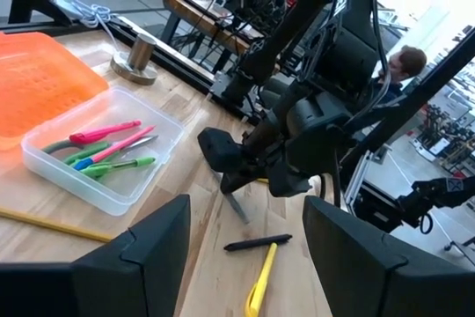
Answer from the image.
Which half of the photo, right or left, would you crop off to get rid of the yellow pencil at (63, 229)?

Left

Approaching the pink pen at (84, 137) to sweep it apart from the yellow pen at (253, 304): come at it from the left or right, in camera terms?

Right

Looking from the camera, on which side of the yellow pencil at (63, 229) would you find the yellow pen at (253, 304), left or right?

Right

